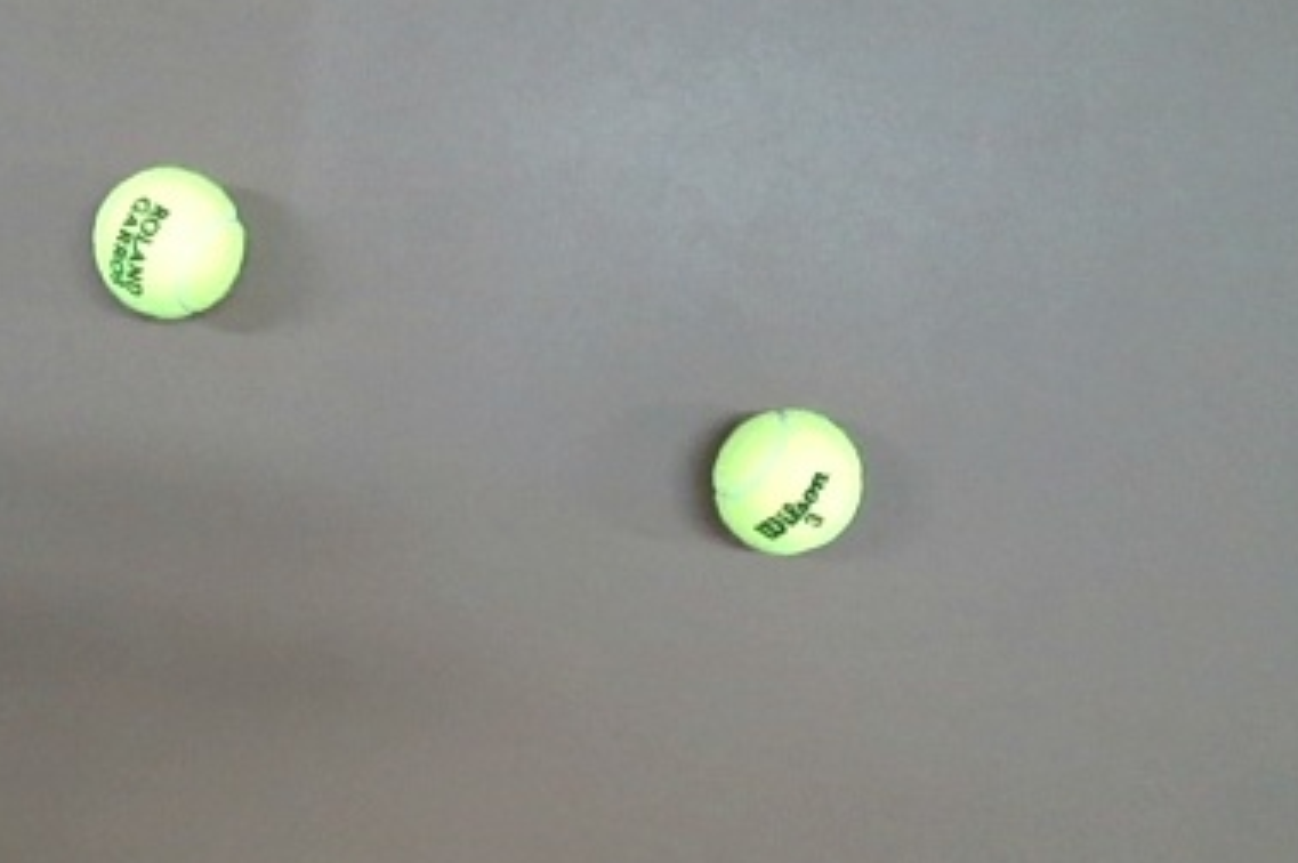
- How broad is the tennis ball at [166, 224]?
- 2.6 inches
